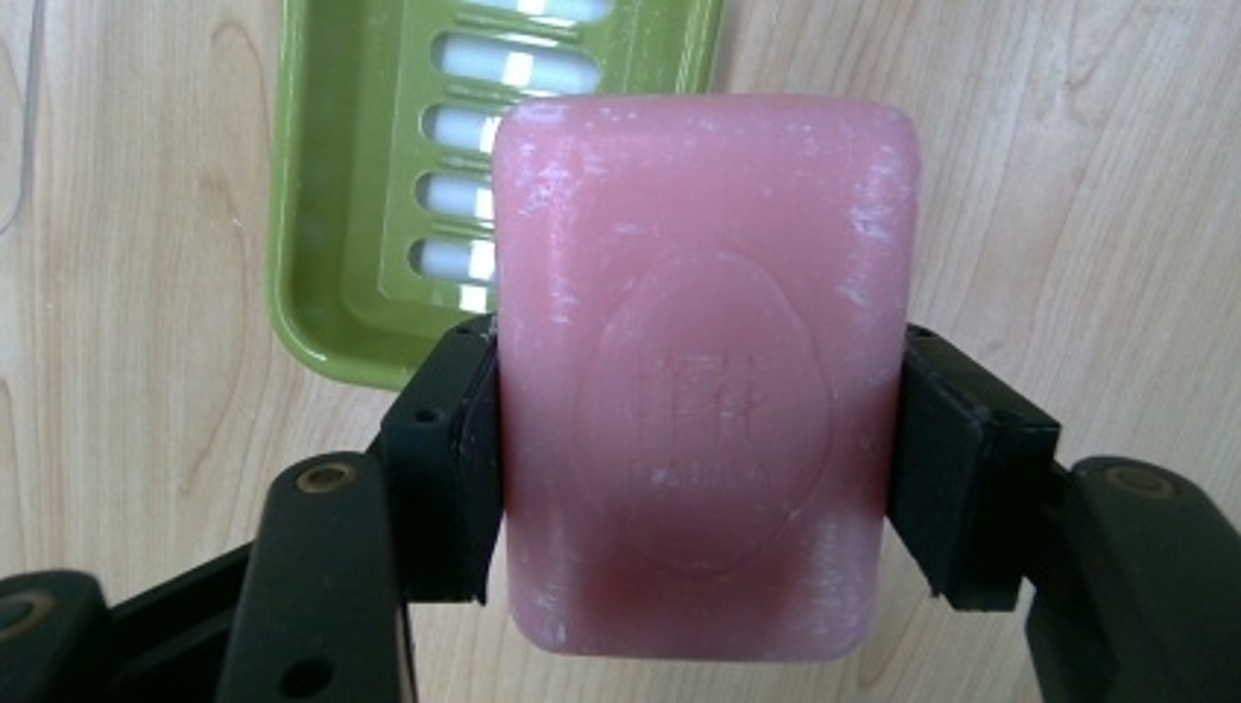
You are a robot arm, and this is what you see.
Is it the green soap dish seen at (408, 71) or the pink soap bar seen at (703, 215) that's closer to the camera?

pink soap bar

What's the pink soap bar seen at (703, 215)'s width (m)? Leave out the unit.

0.048

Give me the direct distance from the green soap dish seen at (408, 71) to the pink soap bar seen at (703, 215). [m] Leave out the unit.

0.124

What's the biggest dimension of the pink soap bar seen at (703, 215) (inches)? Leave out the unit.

2.7

